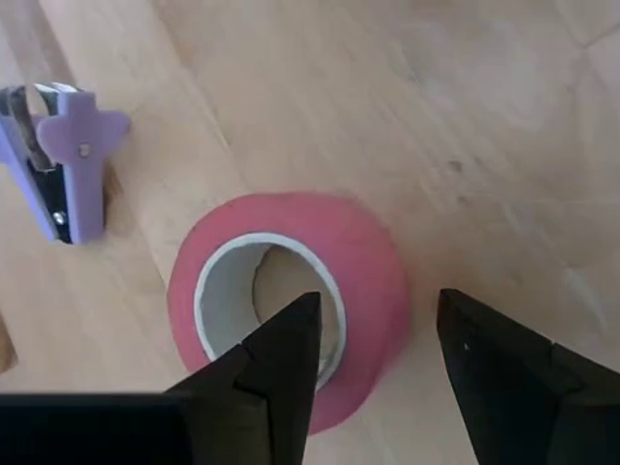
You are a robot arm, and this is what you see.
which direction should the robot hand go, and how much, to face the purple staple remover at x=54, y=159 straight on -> Left by 102 mm and up by 32 mm
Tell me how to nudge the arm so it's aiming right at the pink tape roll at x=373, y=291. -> Left by 2 mm and up by 9 mm
